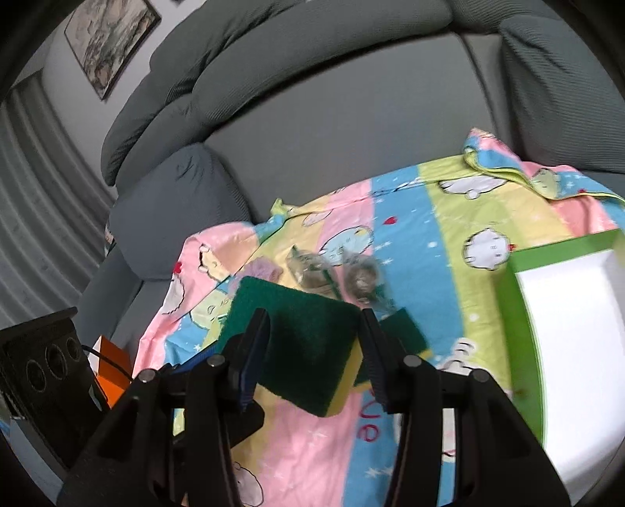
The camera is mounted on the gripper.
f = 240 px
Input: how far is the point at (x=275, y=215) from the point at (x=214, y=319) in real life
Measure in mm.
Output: 343 mm
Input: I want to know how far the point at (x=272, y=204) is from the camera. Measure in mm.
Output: 703 mm
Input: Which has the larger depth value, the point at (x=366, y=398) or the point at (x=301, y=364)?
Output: the point at (x=366, y=398)
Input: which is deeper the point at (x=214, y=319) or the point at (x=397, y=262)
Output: the point at (x=214, y=319)
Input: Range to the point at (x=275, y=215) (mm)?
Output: 695 mm
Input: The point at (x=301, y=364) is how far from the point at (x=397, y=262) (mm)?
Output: 273 mm
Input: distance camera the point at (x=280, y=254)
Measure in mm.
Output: 544 mm
